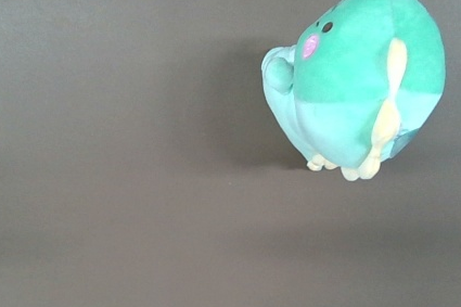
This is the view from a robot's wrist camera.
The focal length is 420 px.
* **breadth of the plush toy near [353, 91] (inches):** 4.2
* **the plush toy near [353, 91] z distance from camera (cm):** 27.9
